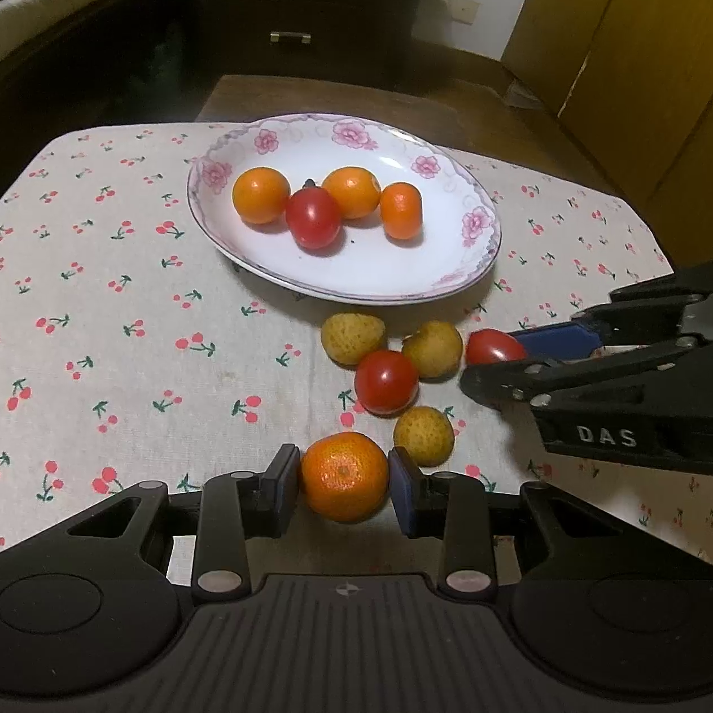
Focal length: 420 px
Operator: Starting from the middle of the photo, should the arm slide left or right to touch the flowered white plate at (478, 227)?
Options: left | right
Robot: right
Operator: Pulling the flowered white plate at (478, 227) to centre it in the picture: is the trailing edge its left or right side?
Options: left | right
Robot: right
